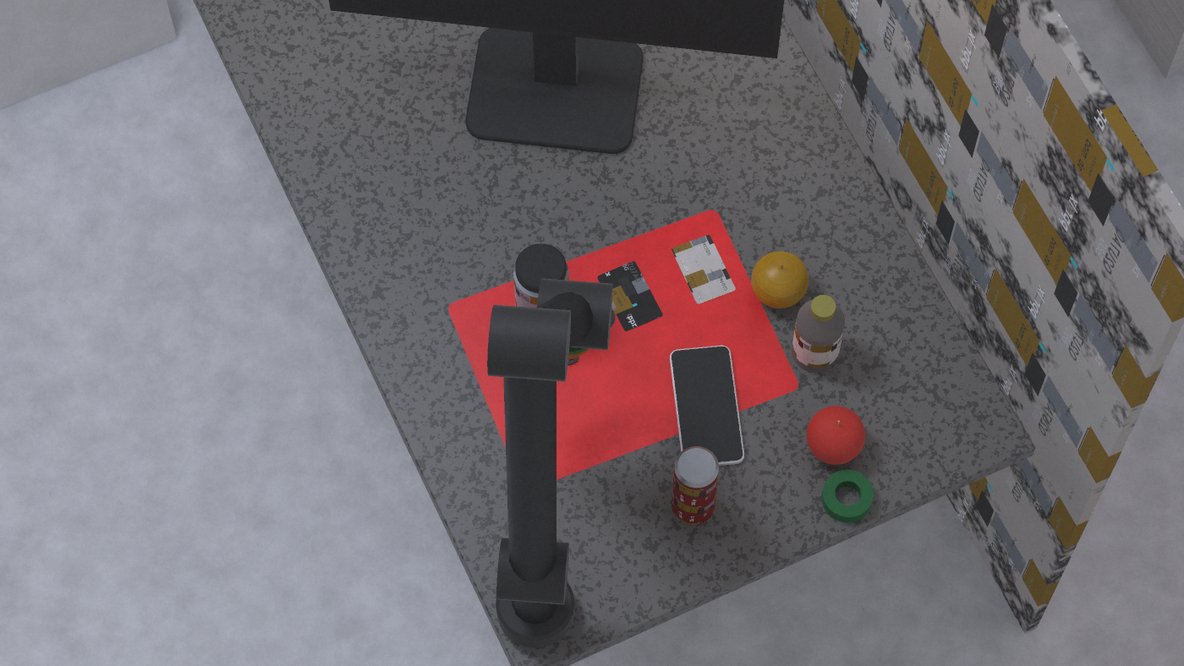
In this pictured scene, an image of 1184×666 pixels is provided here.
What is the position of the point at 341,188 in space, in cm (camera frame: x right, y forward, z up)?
(-32.5, 340.1, 18.7)

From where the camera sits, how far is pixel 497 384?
328.5 cm

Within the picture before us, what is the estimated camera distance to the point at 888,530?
13.575 ft

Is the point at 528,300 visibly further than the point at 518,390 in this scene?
Yes

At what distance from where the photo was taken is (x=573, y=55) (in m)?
3.38

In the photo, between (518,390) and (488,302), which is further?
(488,302)

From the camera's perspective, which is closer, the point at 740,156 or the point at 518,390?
the point at 518,390

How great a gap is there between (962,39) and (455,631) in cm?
132.8

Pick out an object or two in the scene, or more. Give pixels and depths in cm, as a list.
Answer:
- bottle [818,335]: 320.1 cm

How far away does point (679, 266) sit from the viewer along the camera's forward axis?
3.35 m

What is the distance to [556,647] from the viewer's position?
10.307ft

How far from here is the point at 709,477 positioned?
10.134 feet

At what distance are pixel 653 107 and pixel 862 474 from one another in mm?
583

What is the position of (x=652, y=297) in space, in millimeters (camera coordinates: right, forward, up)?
(77, 3334, 45)

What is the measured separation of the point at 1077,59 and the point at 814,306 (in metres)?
0.44

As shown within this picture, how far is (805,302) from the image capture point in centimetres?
333.2

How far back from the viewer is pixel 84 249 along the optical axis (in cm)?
434.7

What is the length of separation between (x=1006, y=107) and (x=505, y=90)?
662mm
